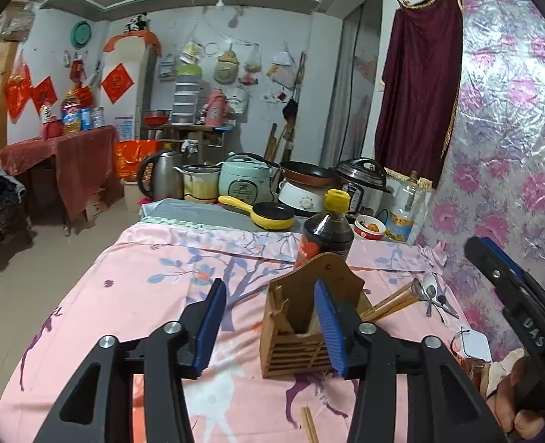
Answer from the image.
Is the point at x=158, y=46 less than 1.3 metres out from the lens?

no

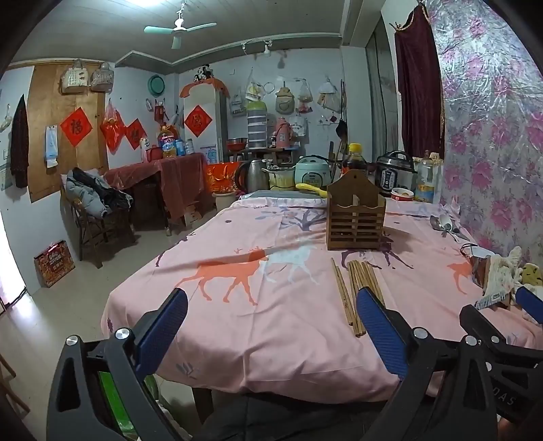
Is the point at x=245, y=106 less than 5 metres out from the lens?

yes

